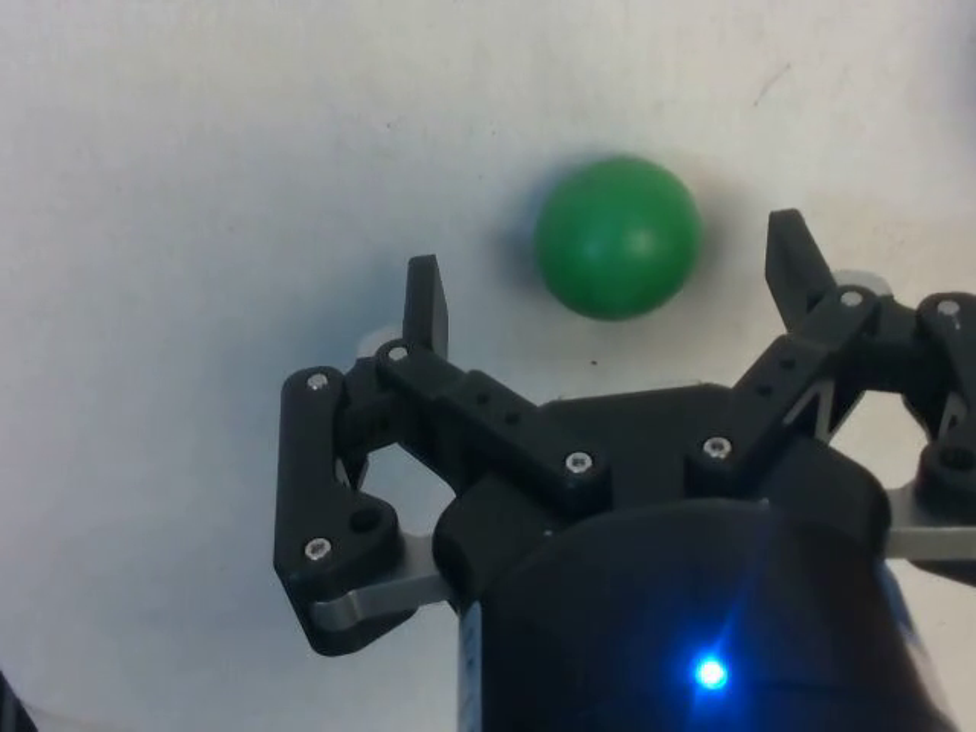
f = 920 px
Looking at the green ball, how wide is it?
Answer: Close to 44 mm.
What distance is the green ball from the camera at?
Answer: The green ball sits about 231 mm away.
